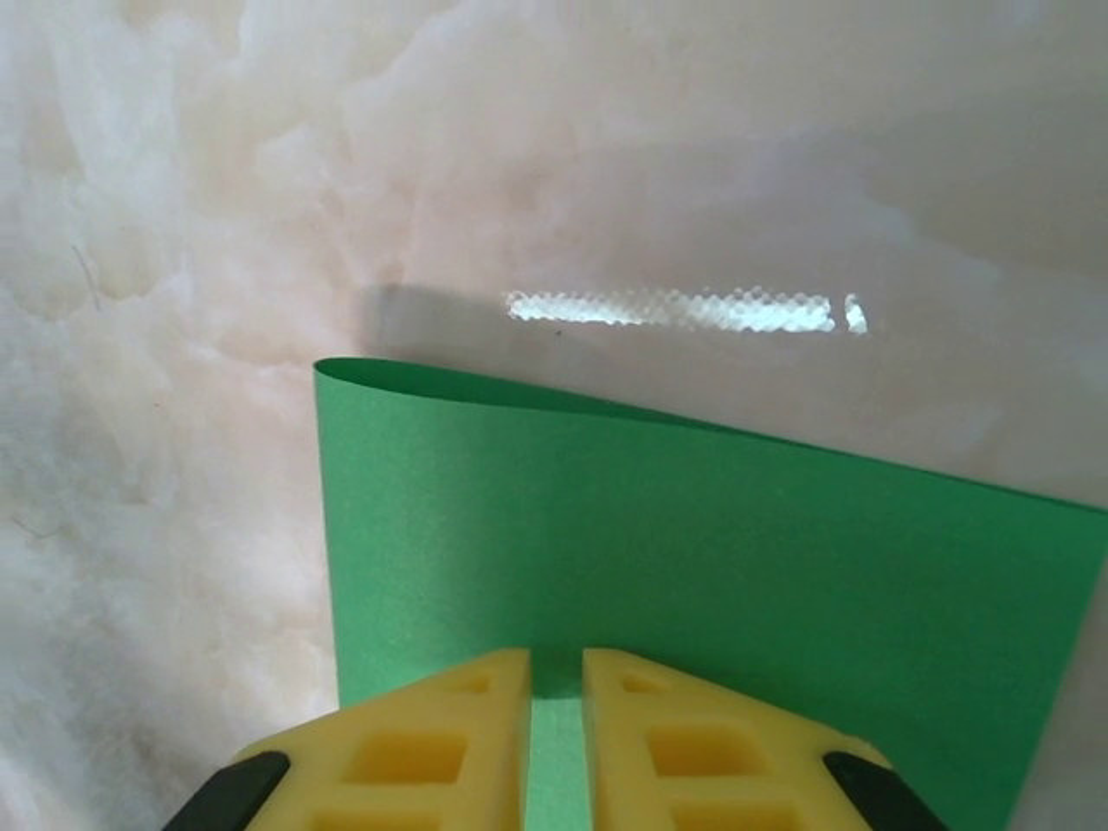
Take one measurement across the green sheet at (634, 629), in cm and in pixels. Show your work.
Physical size ≈ 9.6 cm
Endpoints: (329, 562), (1042, 720)
Size in pixels = sqrt((1042 - 329)^2 + (720 - 562)^2) = 730 px
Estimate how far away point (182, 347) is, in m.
0.123
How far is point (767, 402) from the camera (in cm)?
7.5
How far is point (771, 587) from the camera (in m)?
0.078
